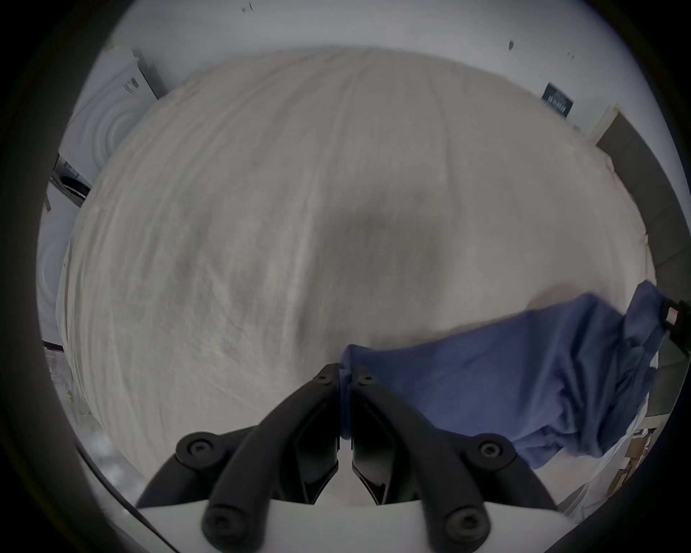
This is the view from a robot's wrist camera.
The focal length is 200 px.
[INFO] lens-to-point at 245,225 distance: 155 mm.
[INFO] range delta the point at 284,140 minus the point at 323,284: 39 mm.
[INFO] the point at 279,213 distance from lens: 156 mm.
